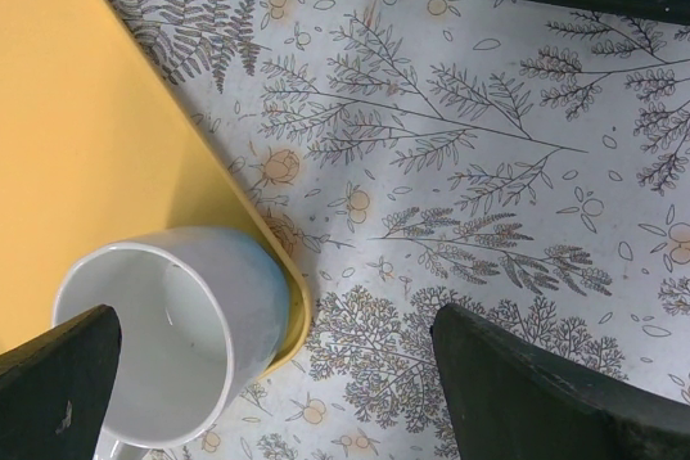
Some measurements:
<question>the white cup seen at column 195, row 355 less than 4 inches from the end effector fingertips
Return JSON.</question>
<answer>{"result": false}</answer>
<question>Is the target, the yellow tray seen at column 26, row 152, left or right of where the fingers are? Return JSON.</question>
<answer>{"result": "left"}</answer>
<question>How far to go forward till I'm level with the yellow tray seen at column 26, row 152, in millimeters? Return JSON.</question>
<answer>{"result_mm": 181}</answer>
